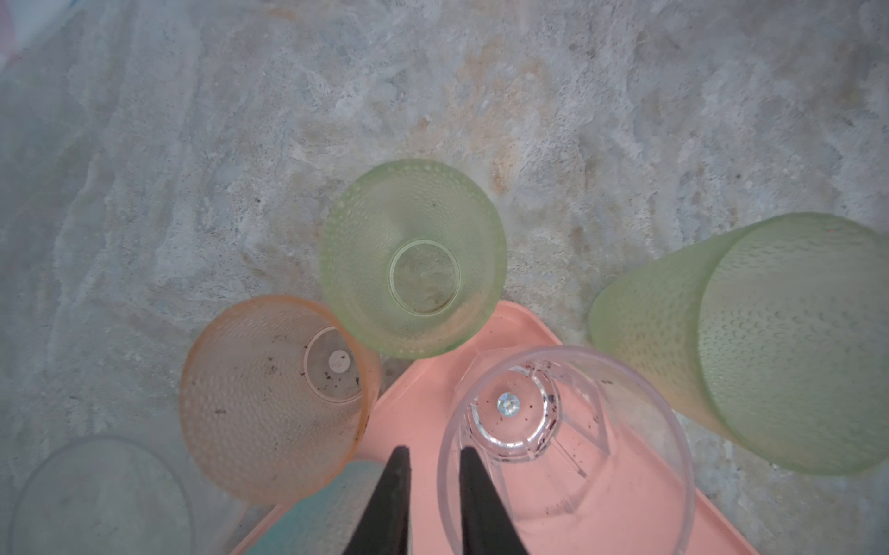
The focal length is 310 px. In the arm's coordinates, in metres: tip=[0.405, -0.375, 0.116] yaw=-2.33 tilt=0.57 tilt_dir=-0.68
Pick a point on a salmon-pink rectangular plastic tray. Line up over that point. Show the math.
Salmon-pink rectangular plastic tray: pixel (409, 417)
Going straight down, the gripper lands at: (442, 389)
Offset right in the image: about -0.021 m
Offset up in the image: about -0.016 m
Image right, in the arm's axes = (cos(yaw), sin(yaw)) = (cos(-2.33), sin(-2.33)) = (-0.688, -0.725)
Image up, in the arm's axes = (-sin(yaw), cos(yaw)) = (0.725, -0.688)
Move = offset right * image right + offset up * image up = -0.021 * (-0.688, -0.725) + (-0.016) * (0.725, -0.688) = (0.003, 0.026) m
Goal = tip + move = (0.405, -0.375) + (0.003, 0.026) = (0.408, -0.349) m
Length of the move = sqrt(0.003^2 + 0.026^2) = 0.026 m
Lined up before the move (within 0.02 m)? 0.026 >= 0.02, so no
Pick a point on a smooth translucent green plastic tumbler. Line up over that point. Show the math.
Smooth translucent green plastic tumbler: pixel (748, 322)
Going straight down, the gripper lands at: (442, 389)
Offset right in the image: about 0.099 m
Offset up in the image: about 0.040 m
Image right, in the arm's axes = (cos(yaw), sin(yaw)) = (cos(-2.33), sin(-2.33)) = (-0.688, -0.725)
Image up, in the arm's axes = (-sin(yaw), cos(yaw)) = (0.725, -0.688)
Move = offset right * image right + offset up * image up = 0.099 * (-0.688, -0.725) + 0.040 * (0.725, -0.688) = (-0.039, -0.099) m
Goal = tip + move = (0.405, -0.375) + (-0.039, -0.099) = (0.366, -0.474) m
Length of the move = sqrt((-0.039)^2 + (-0.099)^2) = 0.106 m
Lined up before the move (within 0.02 m)? 0.106 >= 0.02, so no
